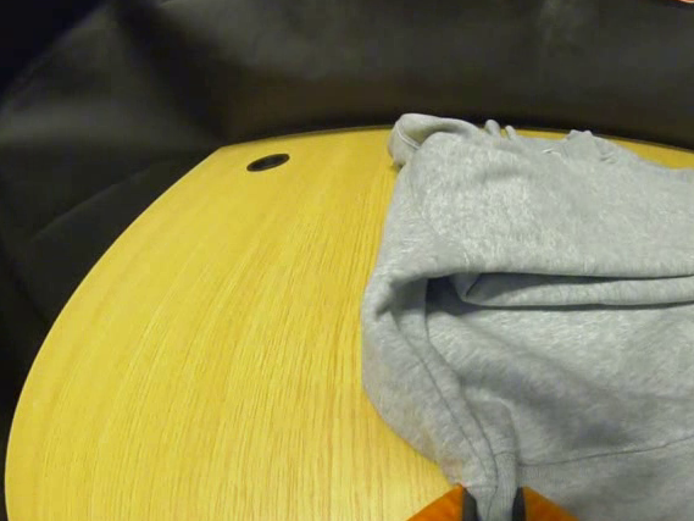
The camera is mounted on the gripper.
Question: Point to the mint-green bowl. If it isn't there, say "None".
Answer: None

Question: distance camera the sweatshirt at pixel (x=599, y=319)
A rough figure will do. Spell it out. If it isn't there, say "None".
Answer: Seventeen centimetres

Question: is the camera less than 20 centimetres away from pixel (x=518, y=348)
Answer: Yep

